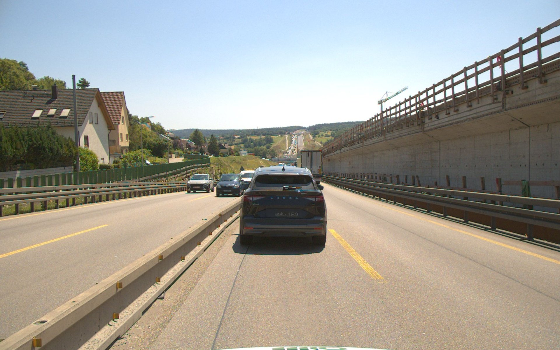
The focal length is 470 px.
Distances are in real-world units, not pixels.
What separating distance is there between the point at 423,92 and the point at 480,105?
7.34 m

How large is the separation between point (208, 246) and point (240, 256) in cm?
99

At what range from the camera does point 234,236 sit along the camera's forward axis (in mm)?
11389

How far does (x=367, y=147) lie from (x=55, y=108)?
1418 inches

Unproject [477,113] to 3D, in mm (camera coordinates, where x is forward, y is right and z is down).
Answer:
(20675, 8444, -2441)

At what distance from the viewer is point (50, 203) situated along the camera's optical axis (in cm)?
2267

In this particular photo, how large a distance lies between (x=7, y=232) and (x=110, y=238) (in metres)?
3.25

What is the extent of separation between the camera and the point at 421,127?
93.5ft

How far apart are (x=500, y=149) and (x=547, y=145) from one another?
3.54 m

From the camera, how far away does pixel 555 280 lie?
22.2 feet

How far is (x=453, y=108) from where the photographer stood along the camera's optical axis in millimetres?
22779

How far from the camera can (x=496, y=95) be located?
1876 centimetres

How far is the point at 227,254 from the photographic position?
29.4ft

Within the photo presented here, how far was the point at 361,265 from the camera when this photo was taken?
7.79 meters

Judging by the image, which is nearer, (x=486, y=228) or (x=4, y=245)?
(x=4, y=245)

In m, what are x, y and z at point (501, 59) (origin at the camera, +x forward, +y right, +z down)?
(17.92, 8.26, -4.08)

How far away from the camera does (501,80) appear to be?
18090 millimetres

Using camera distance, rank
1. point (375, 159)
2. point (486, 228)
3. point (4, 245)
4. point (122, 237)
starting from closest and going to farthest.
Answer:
1. point (4, 245)
2. point (122, 237)
3. point (486, 228)
4. point (375, 159)

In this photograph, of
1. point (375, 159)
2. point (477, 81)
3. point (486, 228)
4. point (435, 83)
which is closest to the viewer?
point (486, 228)

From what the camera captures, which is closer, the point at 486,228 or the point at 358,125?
the point at 486,228

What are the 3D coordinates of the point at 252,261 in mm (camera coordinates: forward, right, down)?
(8064, -549, 1458)

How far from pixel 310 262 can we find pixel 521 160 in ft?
47.2

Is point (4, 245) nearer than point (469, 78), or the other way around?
point (4, 245)
